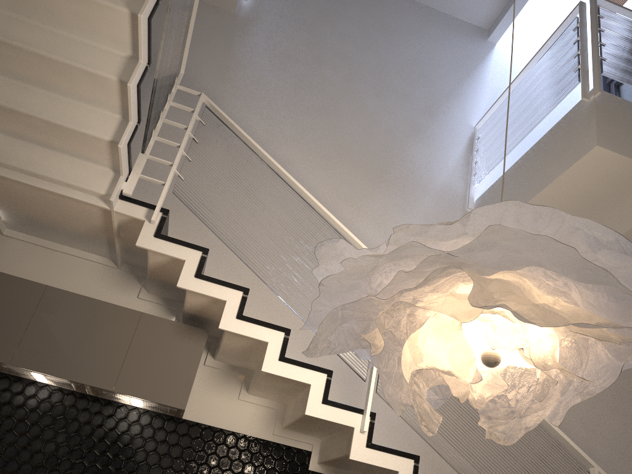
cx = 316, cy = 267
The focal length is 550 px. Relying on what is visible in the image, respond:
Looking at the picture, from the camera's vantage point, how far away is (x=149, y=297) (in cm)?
392

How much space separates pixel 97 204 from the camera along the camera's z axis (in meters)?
3.17

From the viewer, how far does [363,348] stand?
1.75 metres

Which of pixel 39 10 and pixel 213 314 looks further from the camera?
pixel 213 314

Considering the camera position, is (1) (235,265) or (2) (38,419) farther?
(1) (235,265)

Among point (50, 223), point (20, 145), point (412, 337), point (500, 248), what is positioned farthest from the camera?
point (50, 223)

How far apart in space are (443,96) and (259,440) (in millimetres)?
3857

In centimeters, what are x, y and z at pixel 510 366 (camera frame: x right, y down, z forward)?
(58, 30, 163)

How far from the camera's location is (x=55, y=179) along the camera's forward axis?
310cm

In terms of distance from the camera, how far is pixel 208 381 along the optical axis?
12.5 feet

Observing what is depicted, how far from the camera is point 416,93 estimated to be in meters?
5.50

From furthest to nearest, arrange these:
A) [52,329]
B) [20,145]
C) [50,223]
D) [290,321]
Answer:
1. [290,321]
2. [50,223]
3. [52,329]
4. [20,145]

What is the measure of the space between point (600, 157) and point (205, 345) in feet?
9.74

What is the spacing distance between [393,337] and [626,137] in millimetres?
2882

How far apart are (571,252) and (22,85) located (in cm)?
295

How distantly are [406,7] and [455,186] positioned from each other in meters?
2.28

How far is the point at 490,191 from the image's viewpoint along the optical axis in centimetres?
485

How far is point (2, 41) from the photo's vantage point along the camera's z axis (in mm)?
2693

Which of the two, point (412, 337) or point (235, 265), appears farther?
point (235, 265)

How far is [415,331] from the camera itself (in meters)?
1.68

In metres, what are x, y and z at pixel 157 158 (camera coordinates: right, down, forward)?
(-0.97, -0.66, 3.32)

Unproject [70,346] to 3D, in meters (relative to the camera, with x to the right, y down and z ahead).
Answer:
(-1.50, 0.48, 3.32)

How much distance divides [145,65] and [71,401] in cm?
214
